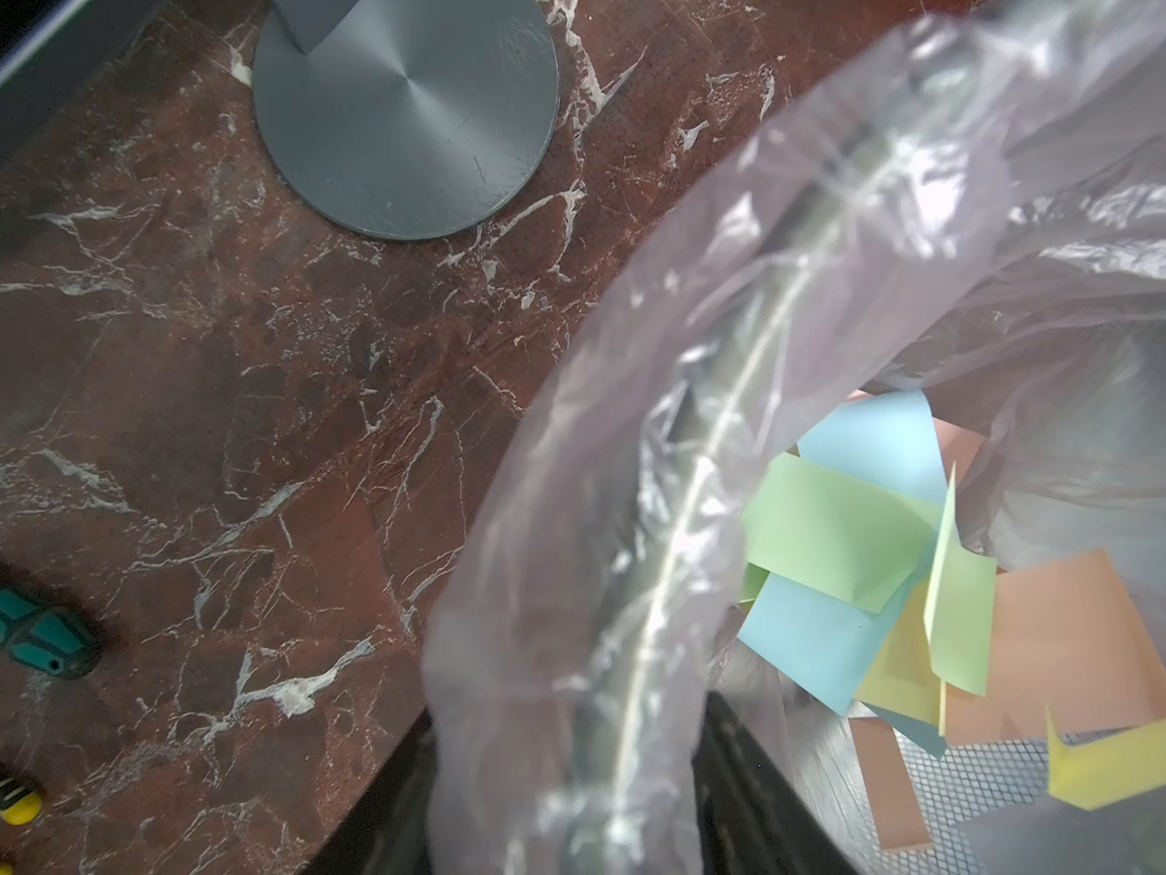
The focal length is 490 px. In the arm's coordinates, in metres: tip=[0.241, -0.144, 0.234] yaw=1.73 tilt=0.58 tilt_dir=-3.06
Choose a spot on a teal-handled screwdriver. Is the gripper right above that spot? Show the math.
Teal-handled screwdriver: at (43, 635)
Going straight down, the gripper lands at: (558, 555)
Offset right in the image ≈ -0.293 m
Offset up in the image ≈ -0.036 m
Image right, in the arm's axes = (cos(yaw), sin(yaw)) = (cos(1.73), sin(1.73)) = (-0.159, 0.987)
Image up, in the arm's axes = (-sin(yaw), cos(yaw)) = (-0.987, -0.159)
Move = offset right × image right + offset up × image up = -0.293 × (-0.159, 0.987) + (-0.036) × (-0.987, -0.159) = (0.082, -0.283) m
Target = tip + move = (0.241, -0.144) + (0.082, -0.283) = (0.323, -0.427) m
Length of the move = √(0.082² + (-0.283)²) = 0.295 m
Lined up (within 0.02 m)? 0.295 ≥ 0.02, so no
